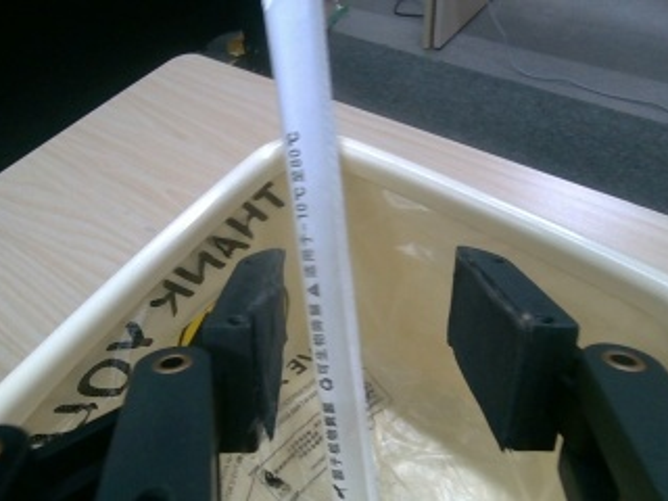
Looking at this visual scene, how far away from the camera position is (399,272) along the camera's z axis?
189 mm

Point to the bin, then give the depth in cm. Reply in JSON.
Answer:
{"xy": [145, 282], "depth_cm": 14.2}

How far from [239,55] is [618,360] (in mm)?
1671

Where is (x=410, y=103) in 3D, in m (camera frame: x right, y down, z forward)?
(0.239, -0.463, 1.430)

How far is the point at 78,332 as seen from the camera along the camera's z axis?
0.130 metres

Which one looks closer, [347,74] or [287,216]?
[287,216]

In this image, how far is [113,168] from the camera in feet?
1.309

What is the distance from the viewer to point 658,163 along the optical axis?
3.919 ft

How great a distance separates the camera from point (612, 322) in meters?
0.133

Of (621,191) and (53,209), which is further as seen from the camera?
(621,191)

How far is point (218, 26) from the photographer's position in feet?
4.721

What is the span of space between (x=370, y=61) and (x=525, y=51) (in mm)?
524

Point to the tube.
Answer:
[320,241]

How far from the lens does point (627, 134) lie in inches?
49.95

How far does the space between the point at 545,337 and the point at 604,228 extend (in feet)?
0.942

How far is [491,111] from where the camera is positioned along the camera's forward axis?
137.4 cm

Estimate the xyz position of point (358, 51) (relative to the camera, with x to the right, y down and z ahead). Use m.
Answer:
(0.086, -0.719, 1.634)

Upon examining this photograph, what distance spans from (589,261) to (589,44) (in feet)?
5.760

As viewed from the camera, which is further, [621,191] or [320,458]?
[621,191]
